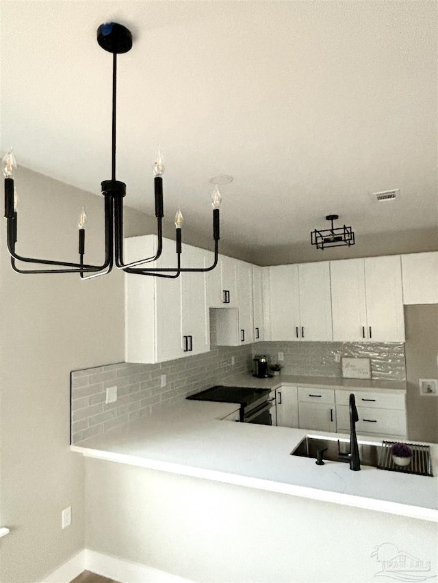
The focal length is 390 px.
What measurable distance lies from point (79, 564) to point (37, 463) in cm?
84

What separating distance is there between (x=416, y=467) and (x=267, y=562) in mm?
980

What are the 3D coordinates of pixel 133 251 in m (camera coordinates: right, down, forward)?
(-0.67, -0.31, 3.04)

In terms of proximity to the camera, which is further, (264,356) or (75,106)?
(264,356)

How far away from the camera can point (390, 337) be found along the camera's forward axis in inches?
167

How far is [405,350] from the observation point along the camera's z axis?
172 inches

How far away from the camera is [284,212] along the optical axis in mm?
3396

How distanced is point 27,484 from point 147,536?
0.82 m

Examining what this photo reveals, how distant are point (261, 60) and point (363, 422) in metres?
3.82

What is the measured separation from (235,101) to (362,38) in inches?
21.5

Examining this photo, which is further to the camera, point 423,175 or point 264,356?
point 264,356

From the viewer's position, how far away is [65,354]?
8.22 ft

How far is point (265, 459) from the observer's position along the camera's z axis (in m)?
2.20

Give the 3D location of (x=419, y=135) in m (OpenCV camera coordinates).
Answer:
(1.02, -0.79, 1.97)

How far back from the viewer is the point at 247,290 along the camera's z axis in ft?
14.8

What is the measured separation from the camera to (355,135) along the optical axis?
196cm

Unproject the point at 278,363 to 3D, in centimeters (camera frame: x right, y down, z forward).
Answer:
(79, 96, 516)

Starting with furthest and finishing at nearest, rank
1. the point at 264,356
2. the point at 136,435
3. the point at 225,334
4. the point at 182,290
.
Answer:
the point at 264,356 → the point at 225,334 → the point at 182,290 → the point at 136,435

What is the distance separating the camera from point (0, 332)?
83.4 inches

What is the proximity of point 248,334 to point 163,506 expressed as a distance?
231 centimetres

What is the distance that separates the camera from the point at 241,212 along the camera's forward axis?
133 inches

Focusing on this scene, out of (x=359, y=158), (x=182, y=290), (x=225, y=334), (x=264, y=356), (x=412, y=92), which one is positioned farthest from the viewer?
(x=264, y=356)

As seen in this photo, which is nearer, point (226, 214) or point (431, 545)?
point (431, 545)
